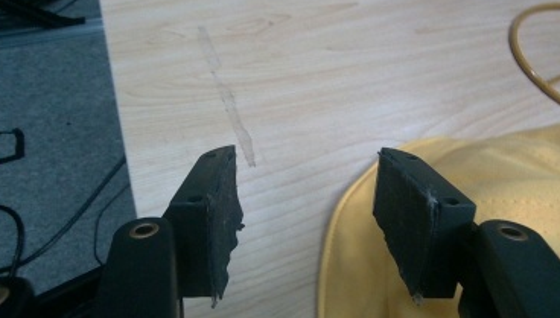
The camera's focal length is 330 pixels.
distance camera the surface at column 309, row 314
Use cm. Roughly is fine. around 18 centimeters
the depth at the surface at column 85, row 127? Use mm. around 959 millimeters
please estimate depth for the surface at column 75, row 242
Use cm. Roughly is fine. around 80 centimeters
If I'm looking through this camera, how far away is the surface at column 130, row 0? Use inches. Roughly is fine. around 12 inches
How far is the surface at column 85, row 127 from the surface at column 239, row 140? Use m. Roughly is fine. around 0.90 meters
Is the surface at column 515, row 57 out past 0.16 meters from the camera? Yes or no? yes
